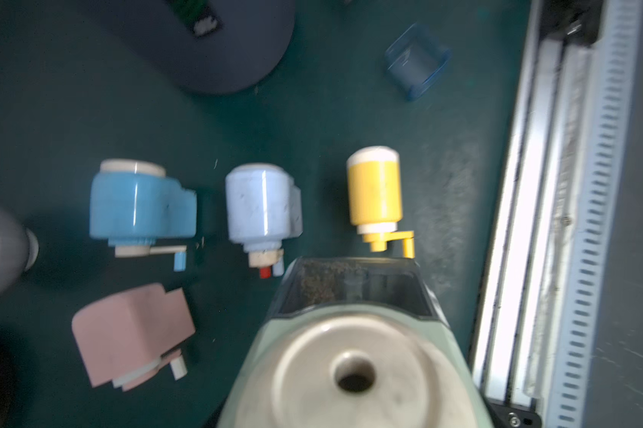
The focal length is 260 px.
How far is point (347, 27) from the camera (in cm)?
31.5
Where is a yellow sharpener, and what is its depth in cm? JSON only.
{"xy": [372, 165], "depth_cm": 21.8}
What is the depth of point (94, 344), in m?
0.214
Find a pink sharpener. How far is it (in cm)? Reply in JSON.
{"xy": [129, 329], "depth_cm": 21.8}
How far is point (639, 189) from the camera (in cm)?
30.0
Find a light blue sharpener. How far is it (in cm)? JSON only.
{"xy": [141, 206], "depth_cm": 22.8}
